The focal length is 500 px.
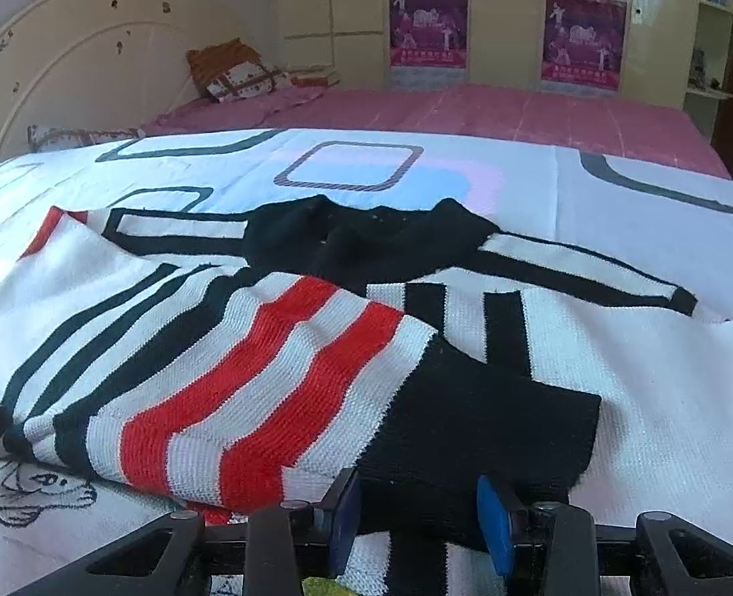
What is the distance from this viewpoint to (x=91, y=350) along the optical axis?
0.677ft

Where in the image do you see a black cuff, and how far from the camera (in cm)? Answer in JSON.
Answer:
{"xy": [490, 431], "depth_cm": 16.0}

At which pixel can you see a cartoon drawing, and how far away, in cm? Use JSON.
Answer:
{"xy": [29, 491], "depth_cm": 15.9}

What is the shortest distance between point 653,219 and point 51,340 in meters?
0.386

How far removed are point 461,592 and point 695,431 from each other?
0.354 feet

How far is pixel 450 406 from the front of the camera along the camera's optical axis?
171 millimetres

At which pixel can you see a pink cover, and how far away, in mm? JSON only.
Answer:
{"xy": [490, 110], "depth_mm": 1406}

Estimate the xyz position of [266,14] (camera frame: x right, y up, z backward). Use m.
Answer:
(-0.532, 1.434, -2.186)

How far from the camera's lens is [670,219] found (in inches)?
12.24

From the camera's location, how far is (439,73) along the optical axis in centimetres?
228.0

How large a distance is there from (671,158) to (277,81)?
1.519m

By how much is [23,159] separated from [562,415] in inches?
34.41

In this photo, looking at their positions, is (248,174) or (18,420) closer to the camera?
(18,420)

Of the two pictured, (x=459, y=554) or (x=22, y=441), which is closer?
(x=459, y=554)

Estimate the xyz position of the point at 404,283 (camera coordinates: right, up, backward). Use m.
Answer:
(0.019, 0.007, -0.252)

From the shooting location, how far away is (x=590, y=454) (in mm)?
147

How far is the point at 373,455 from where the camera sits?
15.7 centimetres

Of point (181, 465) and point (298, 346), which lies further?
point (298, 346)

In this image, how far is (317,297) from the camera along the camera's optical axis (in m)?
0.221

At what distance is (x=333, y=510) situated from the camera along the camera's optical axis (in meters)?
0.095
